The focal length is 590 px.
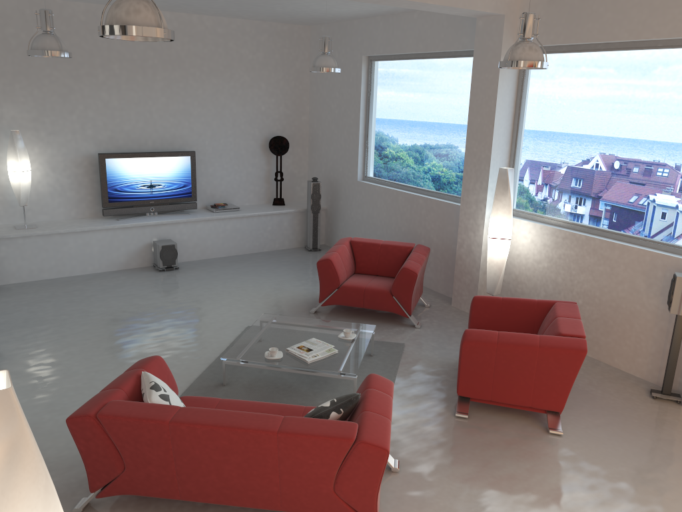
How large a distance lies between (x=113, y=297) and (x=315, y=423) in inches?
186

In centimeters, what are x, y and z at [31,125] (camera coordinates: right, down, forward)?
(-405, -171, 773)

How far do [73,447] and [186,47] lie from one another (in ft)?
20.4

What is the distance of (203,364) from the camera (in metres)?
5.49

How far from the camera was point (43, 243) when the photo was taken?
760 centimetres

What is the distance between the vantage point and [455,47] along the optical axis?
6968 mm

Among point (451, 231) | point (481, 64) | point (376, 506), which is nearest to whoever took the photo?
point (376, 506)

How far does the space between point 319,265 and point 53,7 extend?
483 centimetres

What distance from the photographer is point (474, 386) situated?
4735mm

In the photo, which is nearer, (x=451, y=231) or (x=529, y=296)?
(x=529, y=296)

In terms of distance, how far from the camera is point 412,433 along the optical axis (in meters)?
4.47

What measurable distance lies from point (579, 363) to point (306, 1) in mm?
5103

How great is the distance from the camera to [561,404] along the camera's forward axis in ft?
14.9

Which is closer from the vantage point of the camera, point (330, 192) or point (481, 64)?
point (481, 64)

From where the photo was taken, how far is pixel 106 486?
3.46 m

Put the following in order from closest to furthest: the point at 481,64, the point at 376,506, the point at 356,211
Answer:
the point at 376,506 < the point at 481,64 < the point at 356,211

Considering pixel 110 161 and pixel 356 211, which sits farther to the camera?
pixel 356 211

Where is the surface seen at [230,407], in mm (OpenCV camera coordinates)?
(-744, 1023, 3988)

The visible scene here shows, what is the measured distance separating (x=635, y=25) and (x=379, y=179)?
4167 mm

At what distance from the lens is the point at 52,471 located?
12.8 ft

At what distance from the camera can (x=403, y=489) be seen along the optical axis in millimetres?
3836

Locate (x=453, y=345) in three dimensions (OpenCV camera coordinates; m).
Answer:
(1.16, 0.92, 6.09)

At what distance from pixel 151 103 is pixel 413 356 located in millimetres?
5396
